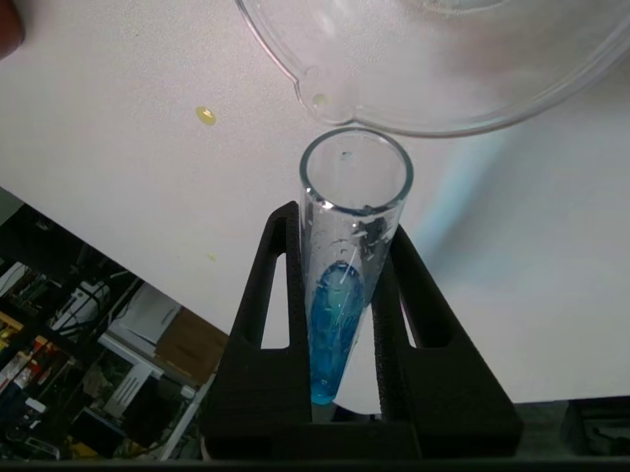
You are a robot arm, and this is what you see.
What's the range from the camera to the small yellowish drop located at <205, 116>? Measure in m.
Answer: 0.205
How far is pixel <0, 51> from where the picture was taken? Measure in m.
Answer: 0.203
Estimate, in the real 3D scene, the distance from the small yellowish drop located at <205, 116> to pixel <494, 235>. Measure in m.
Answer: 0.144
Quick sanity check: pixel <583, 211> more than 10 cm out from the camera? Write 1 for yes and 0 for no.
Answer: 1
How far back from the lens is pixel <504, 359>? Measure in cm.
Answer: 25.0
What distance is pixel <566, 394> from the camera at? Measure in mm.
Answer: 250
